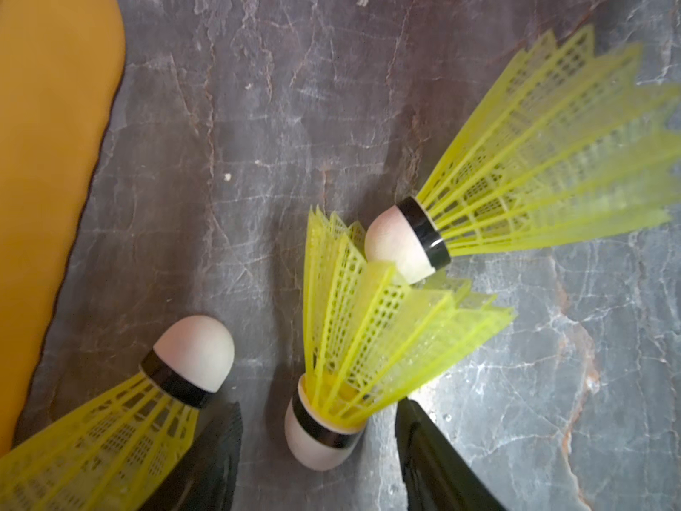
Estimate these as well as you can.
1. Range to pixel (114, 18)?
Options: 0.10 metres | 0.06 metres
0.10 metres
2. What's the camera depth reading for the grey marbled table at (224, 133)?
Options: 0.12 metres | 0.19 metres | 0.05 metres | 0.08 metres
0.12 metres
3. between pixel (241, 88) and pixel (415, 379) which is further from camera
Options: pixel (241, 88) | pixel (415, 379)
pixel (241, 88)
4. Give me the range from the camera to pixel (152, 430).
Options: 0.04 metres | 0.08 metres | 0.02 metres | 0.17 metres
0.08 metres
